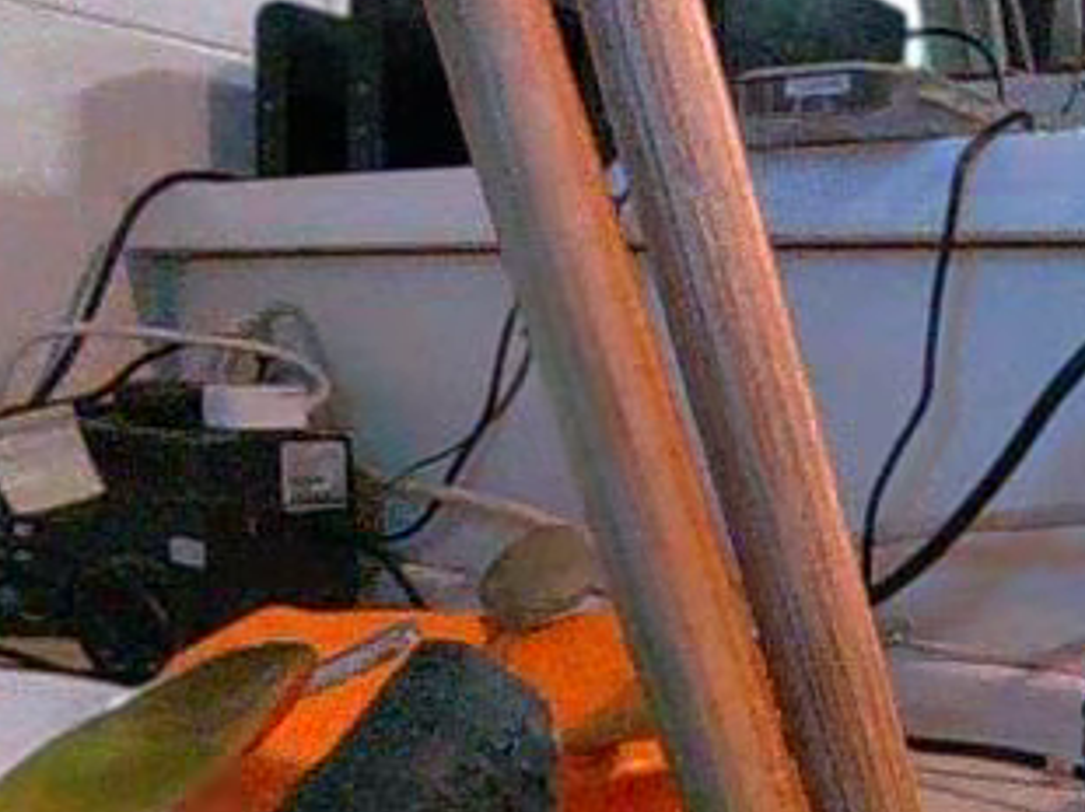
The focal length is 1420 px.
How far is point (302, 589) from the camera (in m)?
0.658
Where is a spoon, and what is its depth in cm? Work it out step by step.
Pixel: (110, 771)
Edge pixels: (128, 694), (184, 791)
Size in the image = sqrt((184 - 128)^2 + (791 - 694)^2) = 112 px
Real size ≈ 1.9 cm
Depth = focal length * real size / size in the image = 1420 * 1.9 / 112 = 24.1 cm
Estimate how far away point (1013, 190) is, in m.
0.482
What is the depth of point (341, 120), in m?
0.786
